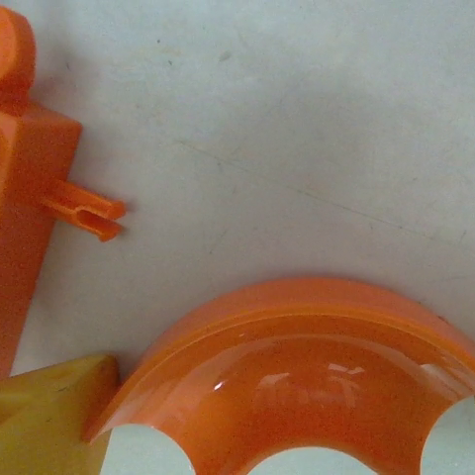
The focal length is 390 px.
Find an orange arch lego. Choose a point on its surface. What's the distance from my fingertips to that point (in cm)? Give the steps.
Where the fingertips would meet: at (299, 376), depth ~ 9.4 cm
Orange arch lego: at (332, 363), depth ~ 8.4 cm
Forward = object depth - fingertip depth = 8.4 - 9.4 = -1.0 cm
Right of the fingertips ~ 0.7 cm
Down from the fingertips ~ -0.6 cm
Total distance = sqrt(forward**2 + right**2 + down**2) = sqrt((-1.0)**2 + 0.7**2 + (-0.6)**2) = 1.4 cm
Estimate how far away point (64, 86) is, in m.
0.078
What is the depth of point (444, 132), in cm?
8.0
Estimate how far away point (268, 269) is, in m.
0.088
